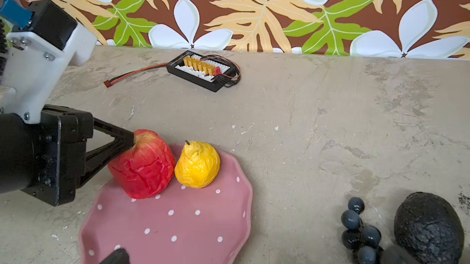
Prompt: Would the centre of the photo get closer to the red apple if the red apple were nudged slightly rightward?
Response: Yes.

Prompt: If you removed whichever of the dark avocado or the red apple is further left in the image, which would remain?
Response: The dark avocado.

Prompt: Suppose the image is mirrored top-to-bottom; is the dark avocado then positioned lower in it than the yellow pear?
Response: No.

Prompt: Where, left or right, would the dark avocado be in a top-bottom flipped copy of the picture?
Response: Right.

